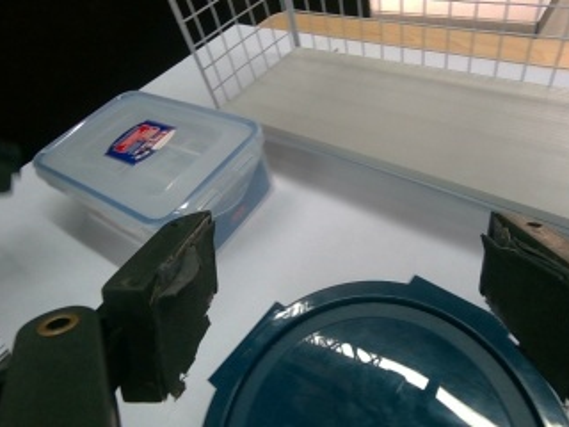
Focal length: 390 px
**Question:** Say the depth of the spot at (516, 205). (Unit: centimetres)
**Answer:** 26.9 cm

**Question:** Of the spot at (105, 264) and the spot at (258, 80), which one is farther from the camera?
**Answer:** the spot at (258, 80)

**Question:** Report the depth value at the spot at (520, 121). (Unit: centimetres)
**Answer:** 31.7 cm

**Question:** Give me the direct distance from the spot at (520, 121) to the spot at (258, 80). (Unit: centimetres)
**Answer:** 29.1 cm

